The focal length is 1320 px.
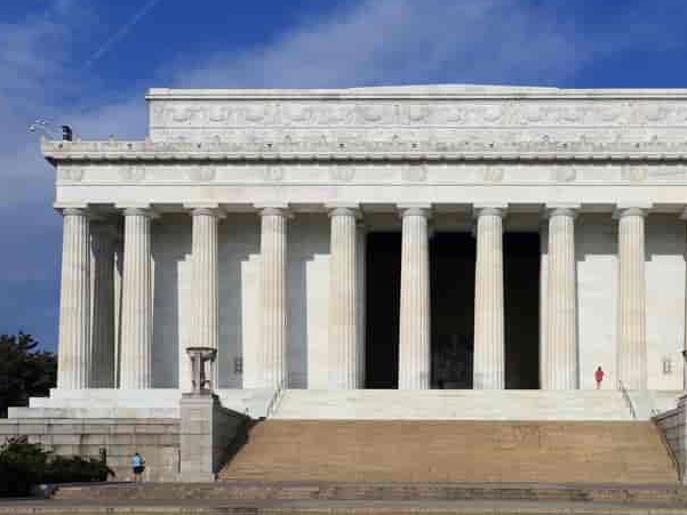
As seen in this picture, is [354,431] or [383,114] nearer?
[354,431]

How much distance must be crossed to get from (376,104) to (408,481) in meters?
26.8

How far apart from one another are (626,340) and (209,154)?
64.4 ft

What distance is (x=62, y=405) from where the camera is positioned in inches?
2163

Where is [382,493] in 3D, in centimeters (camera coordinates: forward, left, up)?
(3179, -93, -569)

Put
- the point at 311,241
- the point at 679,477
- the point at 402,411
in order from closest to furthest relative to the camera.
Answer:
the point at 679,477, the point at 402,411, the point at 311,241

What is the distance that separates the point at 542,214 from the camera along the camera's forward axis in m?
57.7

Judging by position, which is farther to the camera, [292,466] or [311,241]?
[311,241]

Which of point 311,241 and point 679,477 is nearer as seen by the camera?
point 679,477

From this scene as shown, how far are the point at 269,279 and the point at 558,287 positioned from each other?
12.5 meters

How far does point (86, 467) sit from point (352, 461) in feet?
26.1

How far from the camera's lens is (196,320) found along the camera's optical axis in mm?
57891

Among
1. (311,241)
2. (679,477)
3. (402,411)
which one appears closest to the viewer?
(679,477)

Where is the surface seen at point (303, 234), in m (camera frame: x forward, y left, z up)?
(60.72, 1.81, 1.04)

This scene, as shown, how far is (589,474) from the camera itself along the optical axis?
39.3 metres

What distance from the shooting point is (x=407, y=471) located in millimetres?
39789

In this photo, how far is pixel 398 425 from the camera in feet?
148

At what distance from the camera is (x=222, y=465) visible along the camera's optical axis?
133ft

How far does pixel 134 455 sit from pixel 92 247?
2239 centimetres

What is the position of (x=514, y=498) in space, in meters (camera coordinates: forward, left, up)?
(31.03, -4.05, -5.71)

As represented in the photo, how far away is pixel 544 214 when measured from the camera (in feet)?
188

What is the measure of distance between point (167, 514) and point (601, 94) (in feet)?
125

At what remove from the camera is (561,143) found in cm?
5625
